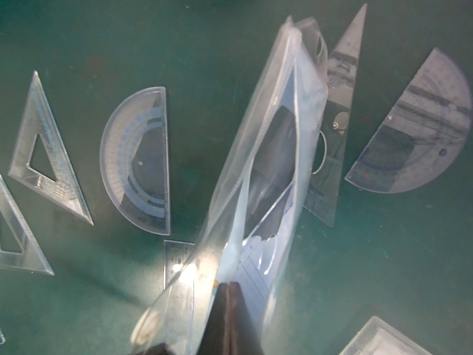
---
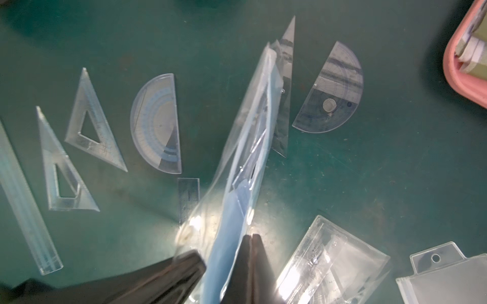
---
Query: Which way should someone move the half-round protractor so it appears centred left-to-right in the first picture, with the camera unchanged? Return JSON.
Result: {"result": "right"}
